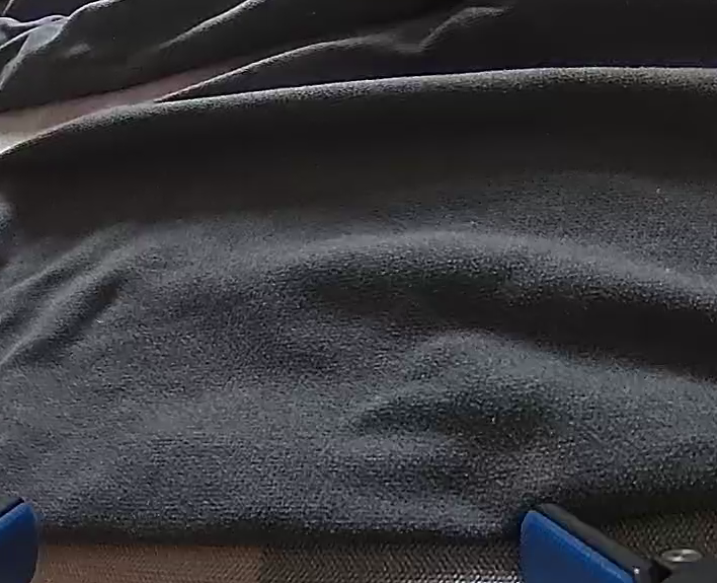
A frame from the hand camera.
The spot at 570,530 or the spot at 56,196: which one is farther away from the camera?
the spot at 56,196
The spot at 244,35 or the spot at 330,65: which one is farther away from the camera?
the spot at 244,35
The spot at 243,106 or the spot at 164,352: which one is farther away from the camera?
the spot at 243,106
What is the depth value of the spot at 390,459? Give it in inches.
6.6 inches
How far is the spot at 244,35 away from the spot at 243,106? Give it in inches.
2.8 inches
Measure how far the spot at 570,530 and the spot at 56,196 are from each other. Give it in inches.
9.4 inches
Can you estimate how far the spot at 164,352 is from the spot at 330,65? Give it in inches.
4.8 inches
